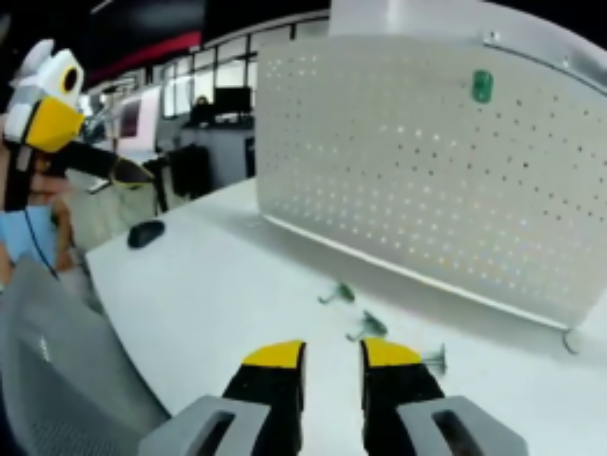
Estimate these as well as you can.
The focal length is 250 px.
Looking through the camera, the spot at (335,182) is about 40.6 centimeters away.
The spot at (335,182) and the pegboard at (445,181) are 17.9 centimeters apart.
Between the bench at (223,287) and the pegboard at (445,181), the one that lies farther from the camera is the bench.
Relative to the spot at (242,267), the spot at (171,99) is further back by 441.4 centimeters.
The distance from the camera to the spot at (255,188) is 72.6 centimeters.
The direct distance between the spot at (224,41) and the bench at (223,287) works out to 544.5 centimeters.
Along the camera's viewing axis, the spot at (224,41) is 383.5 centimeters out.
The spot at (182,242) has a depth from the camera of 46.7 centimeters.
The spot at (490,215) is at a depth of 26.7 centimeters.
